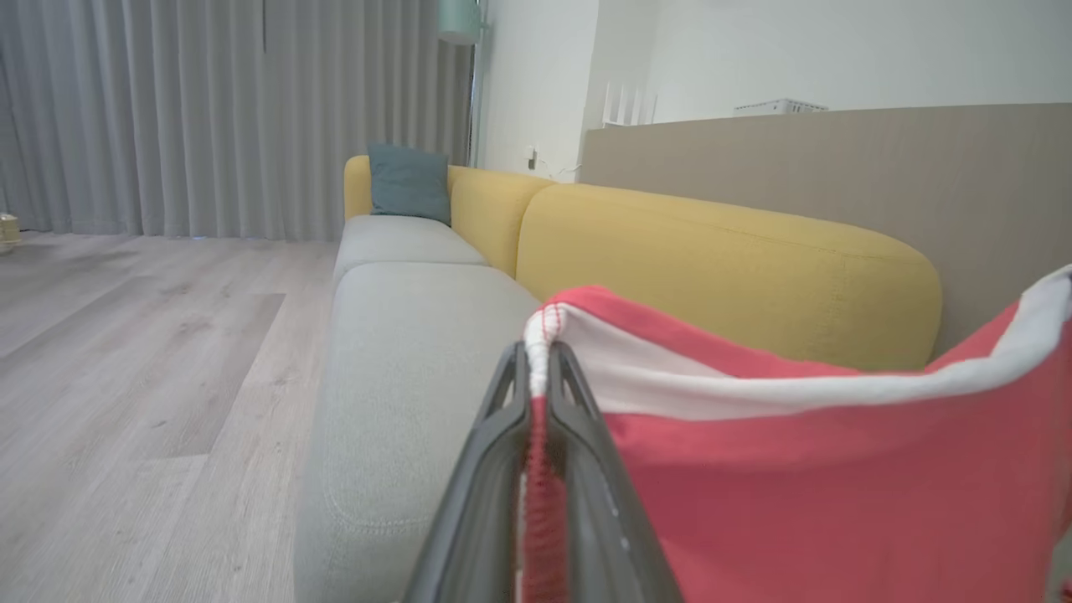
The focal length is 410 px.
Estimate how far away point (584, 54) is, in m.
1.656
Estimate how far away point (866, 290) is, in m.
0.520
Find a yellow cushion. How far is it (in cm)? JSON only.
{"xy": [813, 290], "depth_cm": 54.2}
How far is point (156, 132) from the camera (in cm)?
260.0
